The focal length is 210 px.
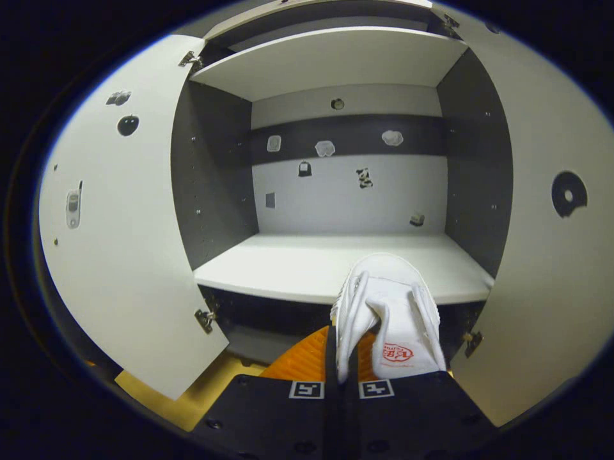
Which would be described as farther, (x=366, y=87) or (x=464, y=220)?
(x=366, y=87)

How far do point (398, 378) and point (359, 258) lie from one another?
0.29 m

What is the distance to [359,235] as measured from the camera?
0.48m

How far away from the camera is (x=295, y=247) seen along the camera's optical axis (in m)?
0.43

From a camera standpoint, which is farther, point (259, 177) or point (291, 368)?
point (259, 177)

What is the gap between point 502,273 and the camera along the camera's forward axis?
150 millimetres

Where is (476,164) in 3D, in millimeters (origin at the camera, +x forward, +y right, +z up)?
(236, 278, 131)

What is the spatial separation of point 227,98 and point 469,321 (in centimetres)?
72.0

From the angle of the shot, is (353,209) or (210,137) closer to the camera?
(210,137)

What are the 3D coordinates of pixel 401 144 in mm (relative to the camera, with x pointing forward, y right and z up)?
(400, 213, 232)

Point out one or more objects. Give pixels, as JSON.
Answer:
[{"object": "white canvas shoe", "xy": [392, 313]}]

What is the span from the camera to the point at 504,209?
172 mm

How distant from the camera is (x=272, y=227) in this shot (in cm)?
57.9

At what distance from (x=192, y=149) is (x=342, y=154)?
0.34 meters

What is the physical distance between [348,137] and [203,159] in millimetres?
332

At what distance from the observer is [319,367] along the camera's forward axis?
82mm

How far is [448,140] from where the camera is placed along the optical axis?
340 mm

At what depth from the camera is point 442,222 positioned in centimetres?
42.2
